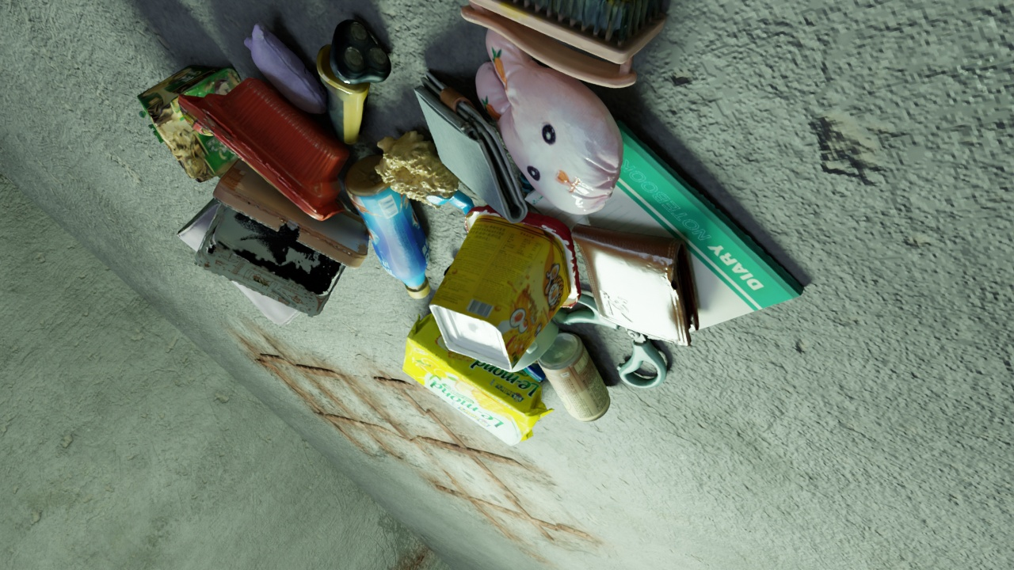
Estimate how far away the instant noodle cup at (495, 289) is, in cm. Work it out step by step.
Edge pixels: (542, 214), (479, 360)
Real size ≈ 15.1 cm
Size in pixels = √((542 − 479)² + (360 − 214)²) = 159 px
Focal length ≈ 730 px
Distance = focal length × real size / size in pixels = 730 × 15.1 / 159 = 69.3 cm
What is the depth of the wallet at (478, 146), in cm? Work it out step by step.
Edge pixels: (414, 89), (528, 208)
Real size ≈ 14.7 cm
Size in pixels = √((528 − 414)² + (208 − 89)²) = 165 px
Distance = focal length × real size / size in pixels = 730 × 14.7 / 165 = 65.0 cm
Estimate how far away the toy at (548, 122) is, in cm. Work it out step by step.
Edge pixels: (485, 43), (619, 178)
Real size ≈ 14.7 cm
Size in pixels = √((619 − 485)² + (178 − 43)²) = 190 px
Distance = focal length × real size / size in pixels = 730 × 14.7 / 190 = 56.5 cm
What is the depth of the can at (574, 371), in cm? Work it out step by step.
Edge pixels: (557, 335), (602, 415)
Real size ≈ 11.5 cm
Size in pixels = √((602 − 557)² + (415 − 335)²) = 92 px
Distance = focal length × real size / size in pixels = 730 × 11.5 / 92 = 91.2 cm
